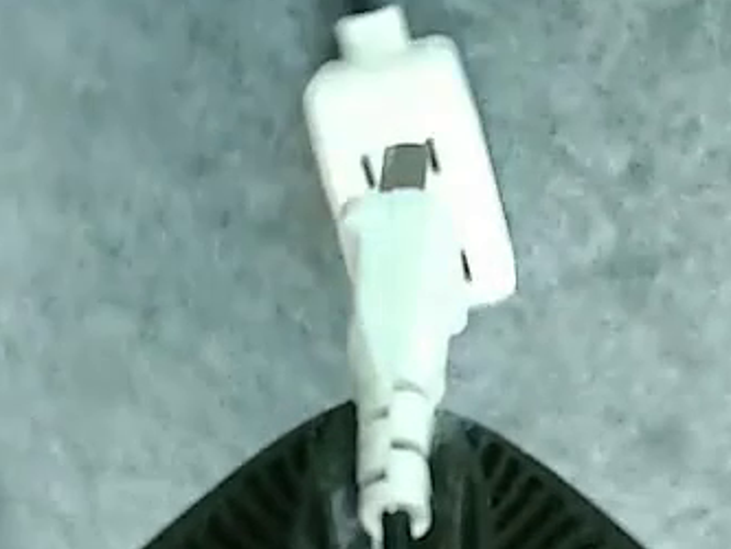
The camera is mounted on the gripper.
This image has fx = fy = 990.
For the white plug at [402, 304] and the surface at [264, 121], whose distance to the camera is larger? I'd go with the surface at [264, 121].
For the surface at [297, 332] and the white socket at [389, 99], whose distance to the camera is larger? I'd go with the surface at [297, 332].
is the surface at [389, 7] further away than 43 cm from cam no
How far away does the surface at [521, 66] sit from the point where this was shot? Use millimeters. It's 184 mm away.
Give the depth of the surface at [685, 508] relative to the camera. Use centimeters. It's 22 cm away.
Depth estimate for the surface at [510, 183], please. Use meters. Maybe 0.19 m.
